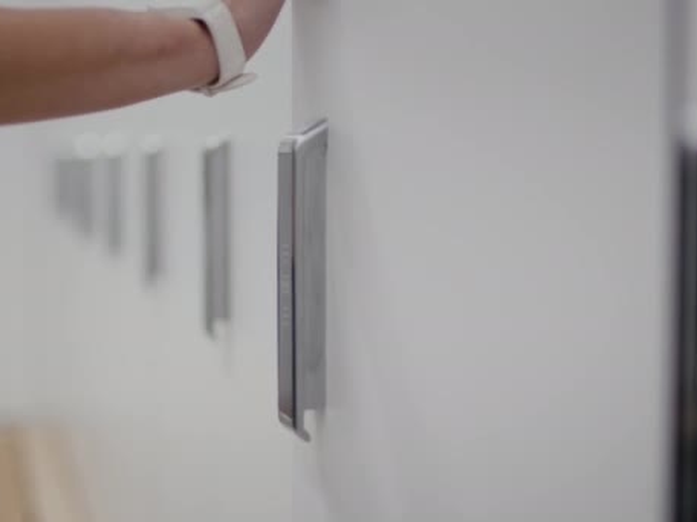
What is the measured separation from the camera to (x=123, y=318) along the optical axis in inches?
94.1

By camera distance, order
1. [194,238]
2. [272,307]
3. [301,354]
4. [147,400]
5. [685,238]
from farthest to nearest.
[147,400]
[194,238]
[272,307]
[301,354]
[685,238]

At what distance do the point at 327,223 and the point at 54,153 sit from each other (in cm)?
320

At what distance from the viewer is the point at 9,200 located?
433 centimetres

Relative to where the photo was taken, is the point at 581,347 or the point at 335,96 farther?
the point at 335,96

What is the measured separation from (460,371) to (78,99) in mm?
328

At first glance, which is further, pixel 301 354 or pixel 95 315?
pixel 95 315

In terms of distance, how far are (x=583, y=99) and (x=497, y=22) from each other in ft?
0.33

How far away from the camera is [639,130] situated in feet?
2.00

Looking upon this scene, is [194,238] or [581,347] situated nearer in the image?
[581,347]

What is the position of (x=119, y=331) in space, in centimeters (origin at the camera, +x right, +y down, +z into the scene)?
(-46, 14, 243)

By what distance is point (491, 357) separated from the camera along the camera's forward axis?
75 cm

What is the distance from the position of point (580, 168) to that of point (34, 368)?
397 centimetres

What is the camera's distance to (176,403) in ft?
5.66

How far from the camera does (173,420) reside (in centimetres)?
174

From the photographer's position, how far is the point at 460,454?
2.56 feet

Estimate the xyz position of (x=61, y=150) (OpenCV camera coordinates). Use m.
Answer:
(-0.87, -0.34, 3.67)

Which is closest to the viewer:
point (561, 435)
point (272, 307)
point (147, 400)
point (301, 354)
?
point (561, 435)

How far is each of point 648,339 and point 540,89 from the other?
0.54 feet

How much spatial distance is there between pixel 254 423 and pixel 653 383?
0.70 m

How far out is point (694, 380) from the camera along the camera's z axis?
56 centimetres

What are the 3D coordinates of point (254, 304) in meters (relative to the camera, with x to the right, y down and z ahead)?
(-0.09, 0.04, 1.22)

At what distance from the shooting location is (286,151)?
0.85m
